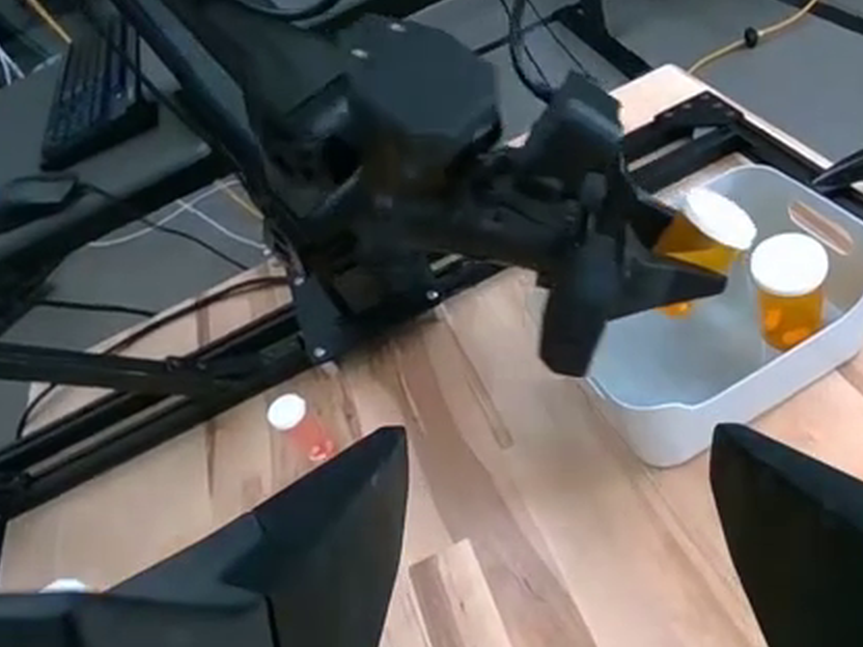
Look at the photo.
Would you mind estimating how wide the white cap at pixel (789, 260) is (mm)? 45
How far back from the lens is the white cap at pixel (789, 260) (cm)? 42.6
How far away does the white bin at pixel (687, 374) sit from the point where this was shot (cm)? 47.4
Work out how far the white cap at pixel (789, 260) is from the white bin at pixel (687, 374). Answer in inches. 4.1
